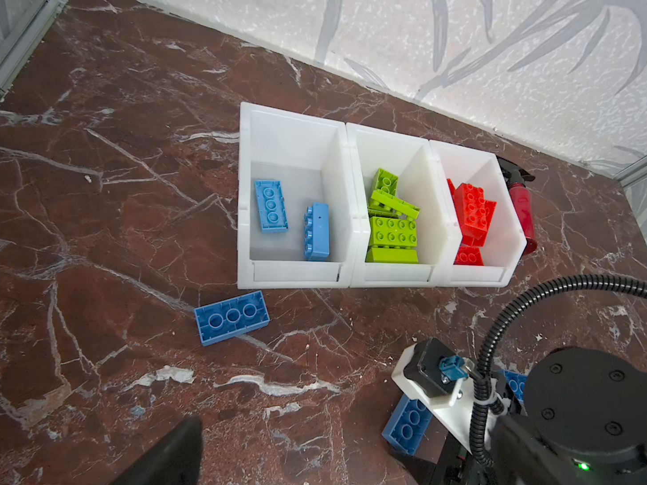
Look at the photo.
- Counting the blue lego at (269, 193) and the studs-up brick at (394, 233), how many lie further right in the image than the studs-up brick at (394, 233): one or none?
= none
- If the studs-up brick at (394, 233) should be pushed toward the blue studded plastic brick at (228, 318), do the fingers go on its right or left side in the camera image?
= right
